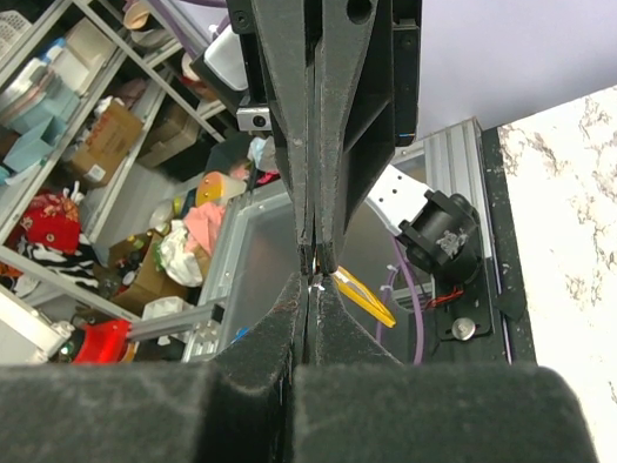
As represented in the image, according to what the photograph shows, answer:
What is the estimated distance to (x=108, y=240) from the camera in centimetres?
245.2

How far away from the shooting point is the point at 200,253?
2.08m

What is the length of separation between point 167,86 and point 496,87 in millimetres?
2244

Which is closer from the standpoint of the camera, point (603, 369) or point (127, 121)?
point (603, 369)

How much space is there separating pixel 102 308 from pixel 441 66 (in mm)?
1804

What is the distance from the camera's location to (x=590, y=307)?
50.3 cm

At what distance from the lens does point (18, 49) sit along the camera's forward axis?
2.05 m

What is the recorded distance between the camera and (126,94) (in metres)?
2.75

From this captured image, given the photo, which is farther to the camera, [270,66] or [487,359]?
[487,359]

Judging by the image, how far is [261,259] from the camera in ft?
3.00

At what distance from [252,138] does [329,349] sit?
260.3 centimetres

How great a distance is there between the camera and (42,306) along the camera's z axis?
2.09m

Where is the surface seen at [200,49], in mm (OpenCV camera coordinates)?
(-165, -277, 704)

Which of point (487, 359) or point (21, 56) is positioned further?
point (21, 56)

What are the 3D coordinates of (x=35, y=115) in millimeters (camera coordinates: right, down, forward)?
(-1179, -502, 2029)

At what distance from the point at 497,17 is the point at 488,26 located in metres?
0.02

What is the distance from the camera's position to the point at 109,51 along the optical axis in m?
2.42

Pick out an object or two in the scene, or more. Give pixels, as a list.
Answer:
- keyring (367,302)
